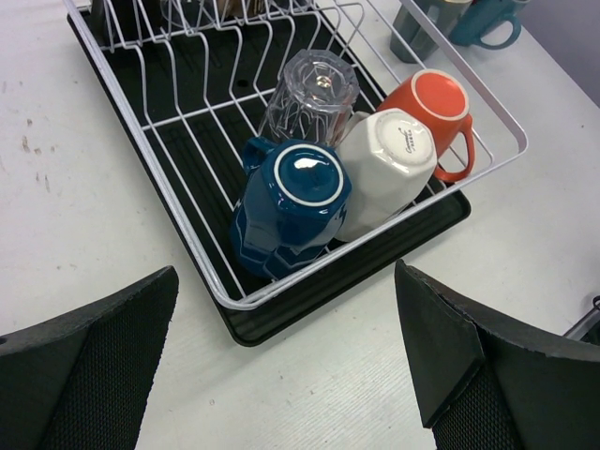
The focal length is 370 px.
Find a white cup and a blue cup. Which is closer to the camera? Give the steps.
White cup: at (386, 152), depth ≈ 26.4 cm
Blue cup: at (291, 210), depth ≈ 23.1 cm
Compare the depths: 23.1 < 26.4
Closer to the camera: blue cup
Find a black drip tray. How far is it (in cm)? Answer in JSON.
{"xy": [250, 327], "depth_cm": 32.4}
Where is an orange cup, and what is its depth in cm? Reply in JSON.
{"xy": [432, 96], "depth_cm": 31.5}
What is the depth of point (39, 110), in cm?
39.6
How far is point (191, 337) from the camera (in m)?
0.341
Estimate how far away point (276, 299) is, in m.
0.338
